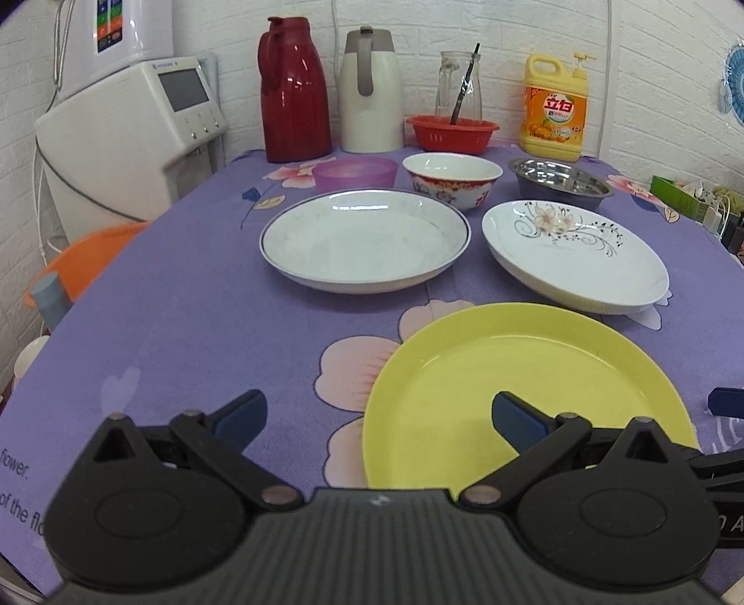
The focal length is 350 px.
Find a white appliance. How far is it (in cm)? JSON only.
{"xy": [135, 135], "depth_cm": 47.9}
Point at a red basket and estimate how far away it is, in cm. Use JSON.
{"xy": [451, 132], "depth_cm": 55.8}
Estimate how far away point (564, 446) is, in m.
0.075
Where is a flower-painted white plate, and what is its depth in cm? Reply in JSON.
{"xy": [577, 256], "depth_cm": 29.7}
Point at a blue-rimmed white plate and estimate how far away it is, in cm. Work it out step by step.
Pixel: (365, 242)
Endpoints: (259, 250), (471, 233)
Apparent size = √((471 - 259)² + (250 - 233)²) = 213 px
Actual size ≈ 17.0 cm
Distance from the camera = focal length · actual size / apparent size = 350 · 17.0 / 213 = 27.9 cm
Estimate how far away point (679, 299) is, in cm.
24.8
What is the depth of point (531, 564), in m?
0.040
